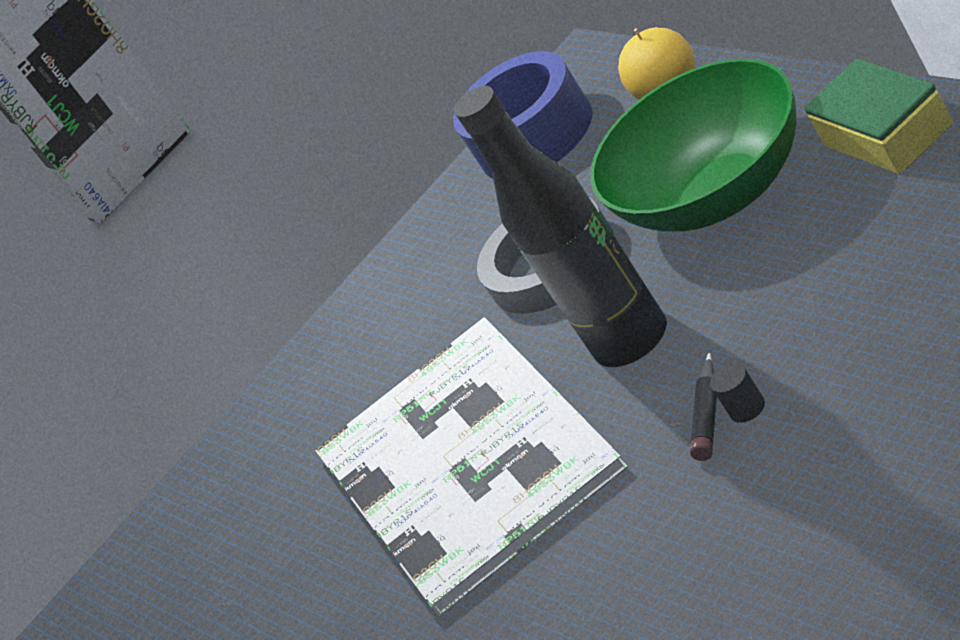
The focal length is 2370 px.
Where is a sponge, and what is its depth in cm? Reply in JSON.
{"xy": [879, 115], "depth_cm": 167.8}
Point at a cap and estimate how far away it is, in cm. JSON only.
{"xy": [737, 393], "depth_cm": 156.2}
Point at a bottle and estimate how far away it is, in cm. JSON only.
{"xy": [564, 238], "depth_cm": 161.8}
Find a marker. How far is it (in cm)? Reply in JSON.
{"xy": [703, 415], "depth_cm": 158.1}
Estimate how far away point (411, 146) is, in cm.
362.1
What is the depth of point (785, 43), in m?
3.301
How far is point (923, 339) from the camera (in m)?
1.547
